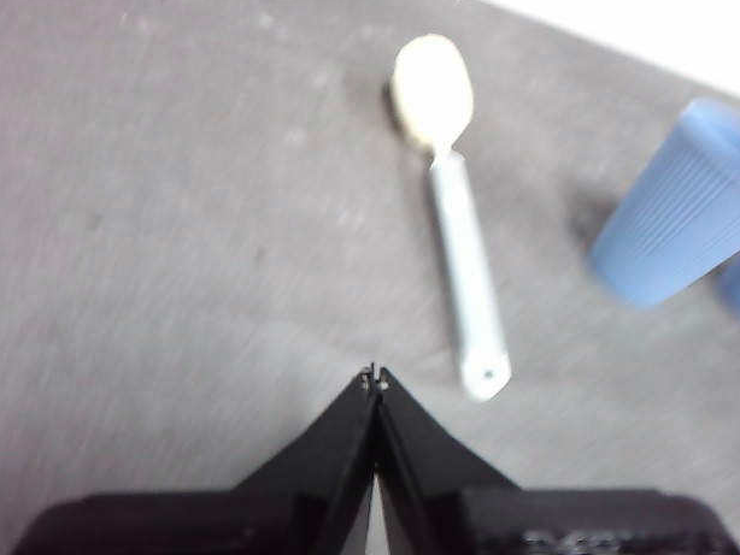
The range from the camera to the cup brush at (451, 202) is 32.0 centimetres.
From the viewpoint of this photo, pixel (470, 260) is 29.3 centimetres away.
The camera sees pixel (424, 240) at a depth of 31.9 centimetres.
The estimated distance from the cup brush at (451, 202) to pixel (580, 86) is 39.1 centimetres.
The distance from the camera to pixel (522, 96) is 53.2 centimetres.
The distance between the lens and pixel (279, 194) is 29.8 centimetres.
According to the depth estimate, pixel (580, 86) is 61.6 centimetres from the camera.
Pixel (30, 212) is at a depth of 23.2 centimetres.
